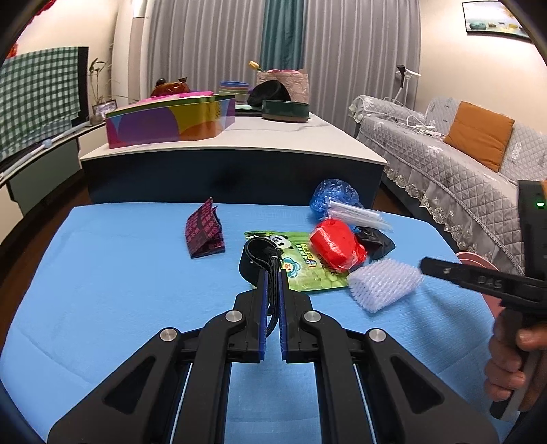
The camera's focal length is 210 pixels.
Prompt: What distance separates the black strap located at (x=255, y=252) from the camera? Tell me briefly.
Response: About 13.4cm.

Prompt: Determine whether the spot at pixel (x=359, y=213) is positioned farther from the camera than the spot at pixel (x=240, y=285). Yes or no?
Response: Yes

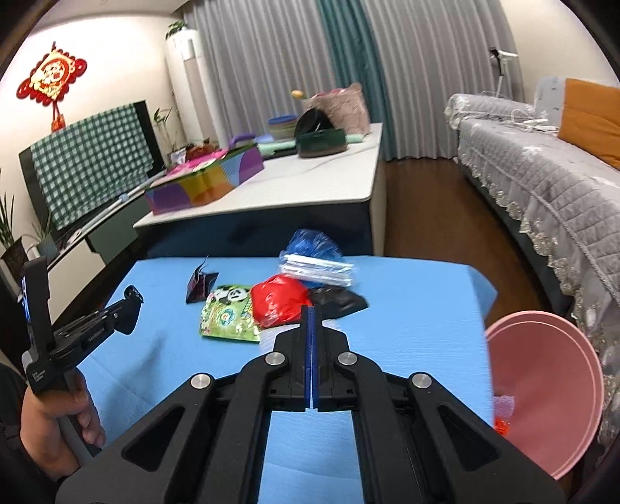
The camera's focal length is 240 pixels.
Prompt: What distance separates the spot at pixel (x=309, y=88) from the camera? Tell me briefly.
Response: About 171.7cm.

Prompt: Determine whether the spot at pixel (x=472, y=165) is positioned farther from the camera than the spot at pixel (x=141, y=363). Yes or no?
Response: Yes

